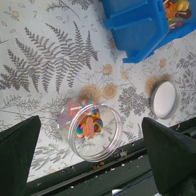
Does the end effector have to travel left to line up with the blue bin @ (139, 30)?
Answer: Nope.
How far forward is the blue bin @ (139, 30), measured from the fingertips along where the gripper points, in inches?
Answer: 5.5 in.
